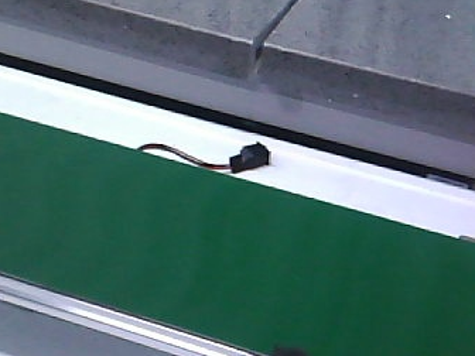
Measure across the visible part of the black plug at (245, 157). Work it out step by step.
Real size ≈ 3.7 cm
Edge pixels: (230, 162), (268, 152)
Apparent size = √((268 − 230)² + (162 − 152)²) = 39 px
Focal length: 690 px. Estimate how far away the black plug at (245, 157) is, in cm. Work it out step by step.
Distance from the camera = focal length × real size ÷ apparent size = 690 × 3.7 ÷ 39 = 65.5 cm
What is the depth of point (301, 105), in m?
0.656
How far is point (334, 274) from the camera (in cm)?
43.3
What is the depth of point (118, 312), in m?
0.389
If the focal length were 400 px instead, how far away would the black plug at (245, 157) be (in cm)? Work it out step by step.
Distance from the camera = focal length × real size ÷ apparent size = 400 × 3.7 ÷ 39 = 37.9 cm
